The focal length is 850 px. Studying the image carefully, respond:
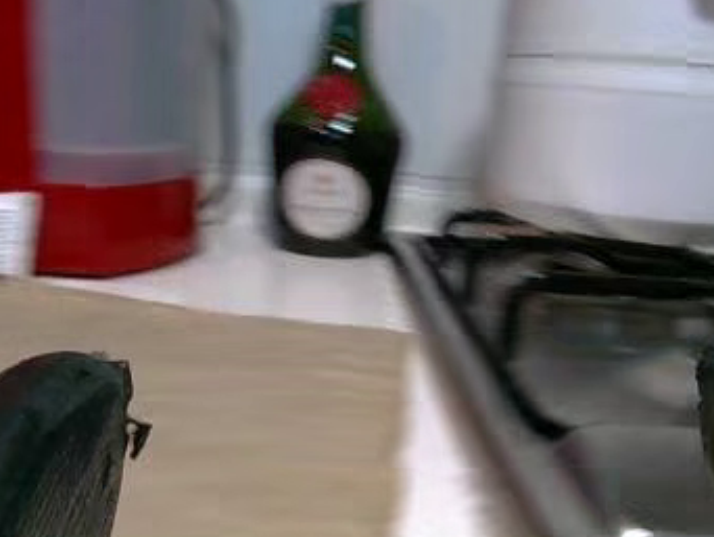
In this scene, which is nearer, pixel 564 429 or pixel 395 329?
pixel 564 429

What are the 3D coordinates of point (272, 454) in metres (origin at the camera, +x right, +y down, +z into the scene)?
(-0.025, 0.054, 0.243)

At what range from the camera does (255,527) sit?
0.20 meters

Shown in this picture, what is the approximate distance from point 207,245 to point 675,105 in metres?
0.29

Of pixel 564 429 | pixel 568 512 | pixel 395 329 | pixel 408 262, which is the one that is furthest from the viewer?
pixel 408 262

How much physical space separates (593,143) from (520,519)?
10.43 inches

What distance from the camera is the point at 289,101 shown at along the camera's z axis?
0.55m

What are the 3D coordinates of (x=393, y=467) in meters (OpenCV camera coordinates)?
(0.011, 0.058, 0.245)

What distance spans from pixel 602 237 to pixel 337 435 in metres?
0.24

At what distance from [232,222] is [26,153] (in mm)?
199

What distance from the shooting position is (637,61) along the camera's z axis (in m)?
0.43

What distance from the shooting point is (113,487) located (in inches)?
3.82

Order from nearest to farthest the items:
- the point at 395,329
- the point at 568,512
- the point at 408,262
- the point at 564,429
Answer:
the point at 568,512, the point at 564,429, the point at 395,329, the point at 408,262

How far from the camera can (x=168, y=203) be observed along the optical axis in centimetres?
49.2

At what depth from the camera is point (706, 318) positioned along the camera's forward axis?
395 millimetres

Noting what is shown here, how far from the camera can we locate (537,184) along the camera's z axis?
44.9 cm

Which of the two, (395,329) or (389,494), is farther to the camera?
(395,329)

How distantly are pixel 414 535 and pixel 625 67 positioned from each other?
0.30 meters

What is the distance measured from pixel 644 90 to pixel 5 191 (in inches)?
12.84

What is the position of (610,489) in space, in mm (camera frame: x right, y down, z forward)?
(65, 57, 217)

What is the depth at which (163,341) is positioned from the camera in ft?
1.09

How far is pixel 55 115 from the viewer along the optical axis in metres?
0.43

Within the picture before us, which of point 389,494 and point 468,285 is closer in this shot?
point 389,494
